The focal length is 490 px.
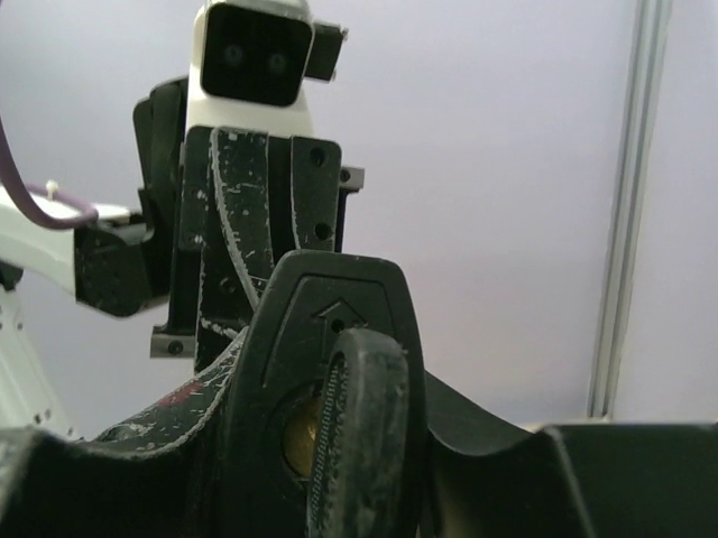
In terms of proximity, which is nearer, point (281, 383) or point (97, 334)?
point (281, 383)

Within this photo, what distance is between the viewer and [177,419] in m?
0.078

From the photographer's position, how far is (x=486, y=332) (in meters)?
0.825

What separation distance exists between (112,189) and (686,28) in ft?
2.741

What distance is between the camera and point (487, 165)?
75.1 centimetres

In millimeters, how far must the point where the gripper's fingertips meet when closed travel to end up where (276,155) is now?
81

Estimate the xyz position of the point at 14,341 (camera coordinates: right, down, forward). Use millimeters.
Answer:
(-301, 63, 406)

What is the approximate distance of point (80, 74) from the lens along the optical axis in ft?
1.944

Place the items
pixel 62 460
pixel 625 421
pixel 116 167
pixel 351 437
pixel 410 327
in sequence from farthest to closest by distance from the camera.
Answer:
pixel 625 421
pixel 116 167
pixel 410 327
pixel 351 437
pixel 62 460

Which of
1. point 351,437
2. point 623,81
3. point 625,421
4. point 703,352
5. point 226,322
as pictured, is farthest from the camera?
point 625,421

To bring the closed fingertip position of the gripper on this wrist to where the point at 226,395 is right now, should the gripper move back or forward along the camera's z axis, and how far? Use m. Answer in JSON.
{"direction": "back", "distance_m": 0.058}

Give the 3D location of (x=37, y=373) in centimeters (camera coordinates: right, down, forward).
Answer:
(-29.1, 9.5, 42.2)

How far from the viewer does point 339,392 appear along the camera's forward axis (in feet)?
0.245

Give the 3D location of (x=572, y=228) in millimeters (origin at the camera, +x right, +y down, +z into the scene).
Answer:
(347, -67, 805)

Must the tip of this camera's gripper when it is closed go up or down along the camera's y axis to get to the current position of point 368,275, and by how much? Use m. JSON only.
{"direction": "up", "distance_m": 0.020}

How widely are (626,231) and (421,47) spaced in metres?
0.443

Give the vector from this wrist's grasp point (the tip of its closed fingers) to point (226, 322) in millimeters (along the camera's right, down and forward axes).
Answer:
(-39, -2, 29)

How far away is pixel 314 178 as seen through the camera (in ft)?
0.618

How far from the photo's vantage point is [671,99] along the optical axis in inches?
28.79

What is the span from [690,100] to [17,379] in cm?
88.7

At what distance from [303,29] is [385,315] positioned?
15.7 centimetres

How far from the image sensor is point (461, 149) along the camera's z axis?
2.418 ft

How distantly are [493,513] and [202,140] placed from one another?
17.2 centimetres

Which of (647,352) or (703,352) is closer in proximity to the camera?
(703,352)

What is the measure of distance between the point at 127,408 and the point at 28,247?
1.653 ft

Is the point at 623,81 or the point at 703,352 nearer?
the point at 703,352

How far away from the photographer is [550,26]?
709 millimetres
